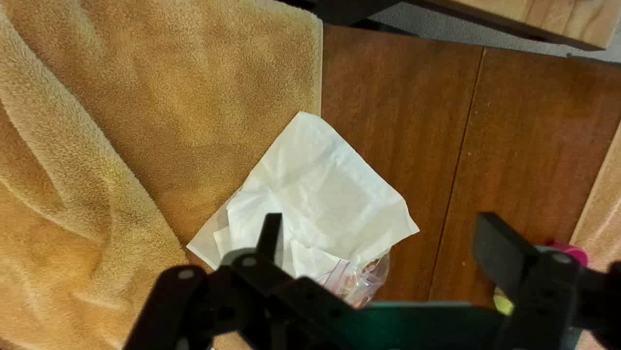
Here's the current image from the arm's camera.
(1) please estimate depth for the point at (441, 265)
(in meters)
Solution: 0.465 meters
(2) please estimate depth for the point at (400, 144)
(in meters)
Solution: 0.406 meters
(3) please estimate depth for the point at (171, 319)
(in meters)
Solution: 0.089 meters
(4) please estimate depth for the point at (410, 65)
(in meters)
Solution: 0.381 meters
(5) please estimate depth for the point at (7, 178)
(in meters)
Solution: 0.338 meters
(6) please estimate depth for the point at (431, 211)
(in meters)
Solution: 0.438 meters
